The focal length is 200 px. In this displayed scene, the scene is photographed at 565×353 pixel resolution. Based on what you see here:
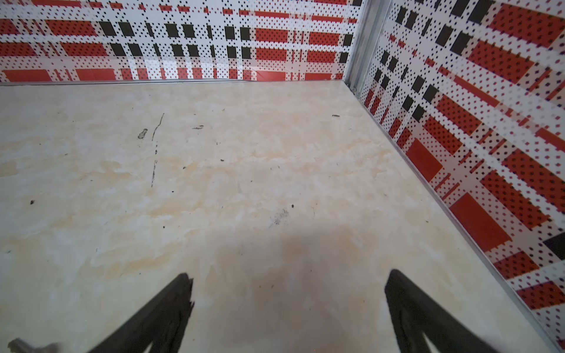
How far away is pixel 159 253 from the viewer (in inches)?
7.26

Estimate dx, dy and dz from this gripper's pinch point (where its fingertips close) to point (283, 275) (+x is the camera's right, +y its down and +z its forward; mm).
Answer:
(-1, 38, 87)

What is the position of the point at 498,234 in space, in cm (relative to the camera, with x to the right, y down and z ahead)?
(26.4, 7.2, 24.6)

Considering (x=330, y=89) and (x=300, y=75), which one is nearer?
(x=330, y=89)

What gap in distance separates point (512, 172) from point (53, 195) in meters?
0.513

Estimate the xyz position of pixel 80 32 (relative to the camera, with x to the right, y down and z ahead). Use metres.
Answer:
(-0.374, -0.237, 0.358)

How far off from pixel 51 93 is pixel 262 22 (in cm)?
38.6

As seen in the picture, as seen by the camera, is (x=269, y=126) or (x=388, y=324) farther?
(x=269, y=126)

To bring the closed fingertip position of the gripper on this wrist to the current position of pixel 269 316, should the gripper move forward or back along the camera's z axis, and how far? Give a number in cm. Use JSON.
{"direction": "forward", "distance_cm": 6.7}

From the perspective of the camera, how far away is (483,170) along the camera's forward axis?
10.03 inches

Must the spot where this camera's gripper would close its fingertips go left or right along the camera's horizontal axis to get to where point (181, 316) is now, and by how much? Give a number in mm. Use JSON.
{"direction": "left", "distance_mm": 48}

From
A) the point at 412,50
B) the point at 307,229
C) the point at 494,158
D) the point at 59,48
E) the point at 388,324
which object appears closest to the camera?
the point at 388,324

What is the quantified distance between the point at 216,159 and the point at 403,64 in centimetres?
36.2

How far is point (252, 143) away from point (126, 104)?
22.9 centimetres

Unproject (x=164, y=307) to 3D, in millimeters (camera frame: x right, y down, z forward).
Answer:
(-50, 52, 81)

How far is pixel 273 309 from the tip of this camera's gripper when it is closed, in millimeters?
90

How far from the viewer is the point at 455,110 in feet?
0.921

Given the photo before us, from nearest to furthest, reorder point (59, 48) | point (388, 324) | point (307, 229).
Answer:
point (388, 324)
point (307, 229)
point (59, 48)

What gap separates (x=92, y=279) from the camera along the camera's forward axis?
168 mm

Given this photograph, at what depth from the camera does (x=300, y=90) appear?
1.329 feet

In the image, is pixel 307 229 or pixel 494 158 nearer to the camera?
pixel 307 229

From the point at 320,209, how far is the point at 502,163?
224 millimetres

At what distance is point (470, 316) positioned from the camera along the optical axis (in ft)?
0.565

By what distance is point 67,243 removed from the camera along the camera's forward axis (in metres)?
0.184

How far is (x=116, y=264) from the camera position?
0.176m

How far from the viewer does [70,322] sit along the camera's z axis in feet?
0.488

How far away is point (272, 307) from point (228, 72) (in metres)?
0.440
